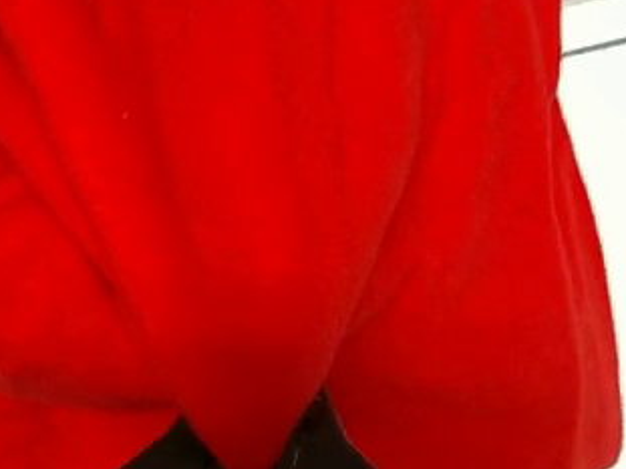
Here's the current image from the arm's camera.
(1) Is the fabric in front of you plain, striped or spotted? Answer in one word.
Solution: Plain
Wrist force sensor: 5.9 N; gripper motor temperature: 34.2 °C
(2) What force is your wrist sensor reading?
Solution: 5.9 N
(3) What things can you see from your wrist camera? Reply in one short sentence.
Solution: I can see a large piece of red fabric, a white surface behind it, and dark gripper parts at the bottom edge.
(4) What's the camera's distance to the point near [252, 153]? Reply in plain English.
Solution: I'd estimate 145 mm.
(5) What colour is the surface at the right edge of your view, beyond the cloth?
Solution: White or very pale
